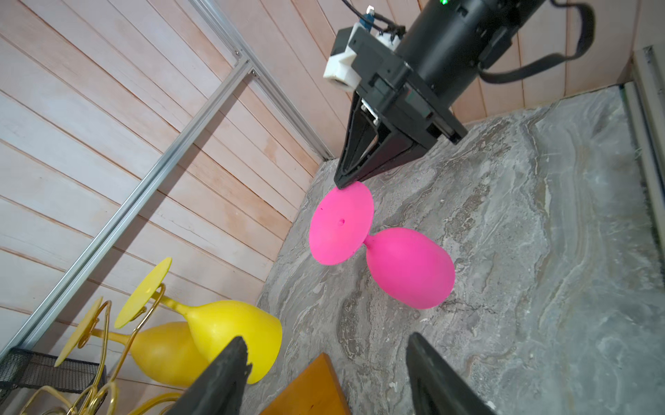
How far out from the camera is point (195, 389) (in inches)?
2.64

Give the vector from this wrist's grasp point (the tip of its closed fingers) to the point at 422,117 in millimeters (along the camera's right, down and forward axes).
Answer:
(66, -112, 62)

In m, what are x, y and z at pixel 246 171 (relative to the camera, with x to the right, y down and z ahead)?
(-0.237, -0.121, 0.701)

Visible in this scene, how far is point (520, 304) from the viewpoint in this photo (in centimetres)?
31.3

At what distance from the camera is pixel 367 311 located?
44.4cm

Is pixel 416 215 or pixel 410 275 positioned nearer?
pixel 410 275

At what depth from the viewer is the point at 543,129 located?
42.0 centimetres

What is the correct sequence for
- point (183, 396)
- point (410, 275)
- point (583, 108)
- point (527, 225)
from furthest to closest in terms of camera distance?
1. point (583, 108)
2. point (527, 225)
3. point (410, 275)
4. point (183, 396)

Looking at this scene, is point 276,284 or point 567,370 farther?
point 276,284

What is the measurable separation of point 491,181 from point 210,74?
2.346 feet

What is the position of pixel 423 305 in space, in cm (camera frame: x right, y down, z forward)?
(11.8, 10.3, 28.0)

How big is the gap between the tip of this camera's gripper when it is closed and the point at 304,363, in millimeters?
440

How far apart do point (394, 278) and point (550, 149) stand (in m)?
0.38

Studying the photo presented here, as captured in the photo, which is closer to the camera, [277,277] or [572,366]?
[572,366]

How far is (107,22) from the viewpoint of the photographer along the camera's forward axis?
49.0cm

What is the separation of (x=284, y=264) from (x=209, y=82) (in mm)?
512

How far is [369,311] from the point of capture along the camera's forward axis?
0.44 m

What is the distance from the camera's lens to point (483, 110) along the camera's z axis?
566 mm

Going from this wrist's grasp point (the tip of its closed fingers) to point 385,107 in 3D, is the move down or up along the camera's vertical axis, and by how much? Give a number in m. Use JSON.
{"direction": "up", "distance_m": 0.112}

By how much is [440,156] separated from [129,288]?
74.2 centimetres

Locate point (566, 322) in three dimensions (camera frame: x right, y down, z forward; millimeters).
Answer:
(290, 122, 280)

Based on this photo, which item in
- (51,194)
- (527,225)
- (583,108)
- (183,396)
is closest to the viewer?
(183,396)

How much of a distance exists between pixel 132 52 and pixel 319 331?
2.313ft

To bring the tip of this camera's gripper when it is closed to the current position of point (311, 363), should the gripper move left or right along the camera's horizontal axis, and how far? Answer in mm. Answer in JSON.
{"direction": "left", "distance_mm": 27}

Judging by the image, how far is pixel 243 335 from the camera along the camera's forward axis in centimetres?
28.4

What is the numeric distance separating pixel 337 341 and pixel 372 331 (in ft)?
0.25

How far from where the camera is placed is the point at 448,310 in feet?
1.19
